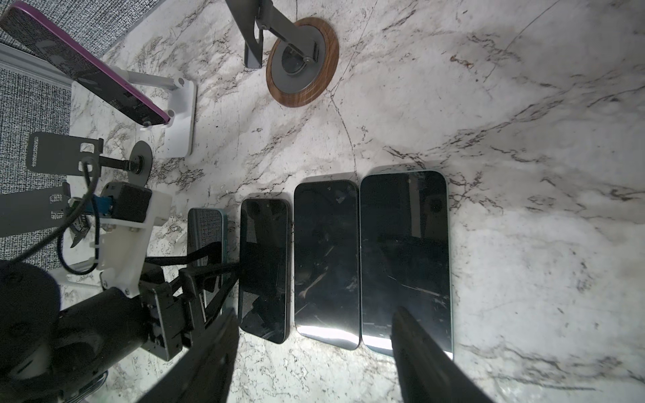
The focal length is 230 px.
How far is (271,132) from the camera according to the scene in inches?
10.85

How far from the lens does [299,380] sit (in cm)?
23.5

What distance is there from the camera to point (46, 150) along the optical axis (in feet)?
1.09

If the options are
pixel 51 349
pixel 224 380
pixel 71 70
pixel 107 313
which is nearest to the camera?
pixel 224 380

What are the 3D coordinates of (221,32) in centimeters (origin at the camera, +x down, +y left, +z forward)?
(-22.2, 13.5, 33.1)

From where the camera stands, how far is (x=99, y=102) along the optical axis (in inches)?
20.60

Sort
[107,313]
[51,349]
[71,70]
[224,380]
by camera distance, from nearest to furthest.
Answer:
1. [224,380]
2. [51,349]
3. [107,313]
4. [71,70]

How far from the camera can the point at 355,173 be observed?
22.2 centimetres

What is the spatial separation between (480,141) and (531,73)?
0.05 meters

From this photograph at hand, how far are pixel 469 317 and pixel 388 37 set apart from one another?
0.24 meters

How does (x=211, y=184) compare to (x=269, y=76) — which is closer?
(x=269, y=76)

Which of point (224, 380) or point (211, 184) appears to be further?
point (211, 184)

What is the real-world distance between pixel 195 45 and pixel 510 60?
0.41 m

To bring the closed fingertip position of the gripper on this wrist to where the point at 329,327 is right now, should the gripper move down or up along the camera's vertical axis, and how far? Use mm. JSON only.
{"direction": "down", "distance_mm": 70}

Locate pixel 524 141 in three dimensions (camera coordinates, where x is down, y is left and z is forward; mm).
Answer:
(-35, -153, 163)

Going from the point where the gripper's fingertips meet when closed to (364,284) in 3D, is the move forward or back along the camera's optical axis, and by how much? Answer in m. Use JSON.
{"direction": "forward", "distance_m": 0.107}

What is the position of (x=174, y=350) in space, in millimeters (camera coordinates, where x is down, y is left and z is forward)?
(129, 121, 196)

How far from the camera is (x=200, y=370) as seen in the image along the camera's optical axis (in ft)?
0.21

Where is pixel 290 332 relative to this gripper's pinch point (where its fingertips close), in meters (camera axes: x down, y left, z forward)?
(0.091, 0.024, 0.150)

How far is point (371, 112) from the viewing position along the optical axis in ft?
0.71

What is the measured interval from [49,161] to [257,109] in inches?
12.88

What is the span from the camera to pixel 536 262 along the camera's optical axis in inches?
6.13

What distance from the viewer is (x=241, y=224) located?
0.28 meters

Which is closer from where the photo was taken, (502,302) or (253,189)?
(502,302)

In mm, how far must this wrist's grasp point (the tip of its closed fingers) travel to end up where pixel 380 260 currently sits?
118

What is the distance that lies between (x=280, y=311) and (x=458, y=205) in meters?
0.20

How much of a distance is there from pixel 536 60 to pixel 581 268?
5.37 inches
